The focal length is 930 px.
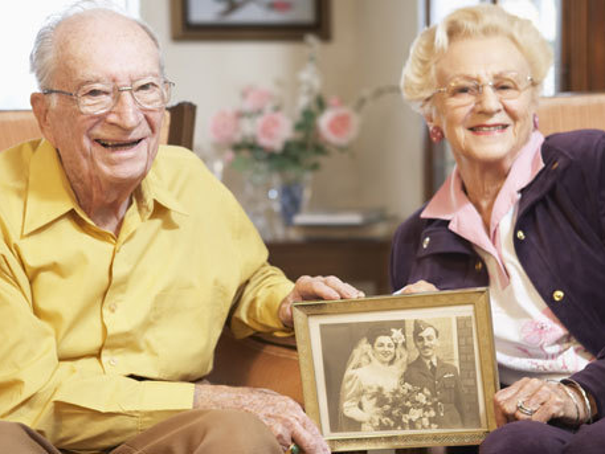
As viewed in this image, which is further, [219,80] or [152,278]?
[219,80]

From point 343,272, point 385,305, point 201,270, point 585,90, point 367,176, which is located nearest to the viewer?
point 385,305

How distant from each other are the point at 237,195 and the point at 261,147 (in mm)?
429

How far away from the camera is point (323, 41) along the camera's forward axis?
4.46m

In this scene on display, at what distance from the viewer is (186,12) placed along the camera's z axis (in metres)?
4.31

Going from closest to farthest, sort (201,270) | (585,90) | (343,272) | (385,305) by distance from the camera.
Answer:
(385,305) → (201,270) → (585,90) → (343,272)

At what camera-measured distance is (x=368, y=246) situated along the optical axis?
3.79 metres

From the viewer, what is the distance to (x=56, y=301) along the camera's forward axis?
164 centimetres

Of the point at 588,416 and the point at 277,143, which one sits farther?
the point at 277,143

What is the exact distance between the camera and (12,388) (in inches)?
59.6

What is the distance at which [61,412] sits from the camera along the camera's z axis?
1521 millimetres

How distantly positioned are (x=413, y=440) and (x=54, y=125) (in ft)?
2.71

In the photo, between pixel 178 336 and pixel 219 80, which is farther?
pixel 219 80

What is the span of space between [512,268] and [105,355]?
77 cm

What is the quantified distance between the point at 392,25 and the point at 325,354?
268cm

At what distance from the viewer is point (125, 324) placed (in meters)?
1.68

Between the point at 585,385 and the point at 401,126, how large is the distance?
2.57 m

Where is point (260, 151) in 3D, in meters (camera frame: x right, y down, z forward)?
(-0.18, -0.32, 4.00)

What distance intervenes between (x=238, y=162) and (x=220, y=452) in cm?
270

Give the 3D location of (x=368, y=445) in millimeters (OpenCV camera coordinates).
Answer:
(108, 356, 1516)

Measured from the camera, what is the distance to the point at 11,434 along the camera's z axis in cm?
137

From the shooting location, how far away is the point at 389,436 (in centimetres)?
151

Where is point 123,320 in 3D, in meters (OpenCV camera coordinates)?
(-0.32, 0.17, 1.68)
